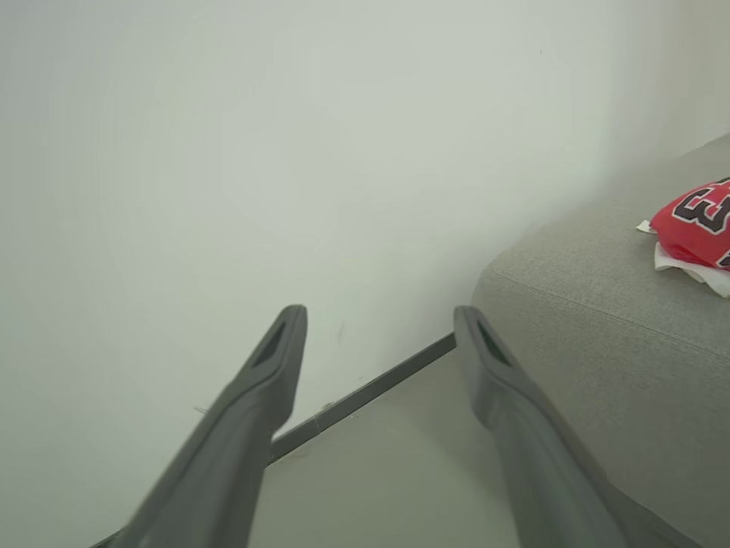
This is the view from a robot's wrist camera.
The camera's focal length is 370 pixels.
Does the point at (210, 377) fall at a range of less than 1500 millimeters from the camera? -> Yes.
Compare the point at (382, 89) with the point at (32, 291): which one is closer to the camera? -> point at (32, 291)
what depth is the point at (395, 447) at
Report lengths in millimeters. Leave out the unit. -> 712
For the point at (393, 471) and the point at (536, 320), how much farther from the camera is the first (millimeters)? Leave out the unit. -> 189
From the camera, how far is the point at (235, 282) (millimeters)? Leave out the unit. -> 619
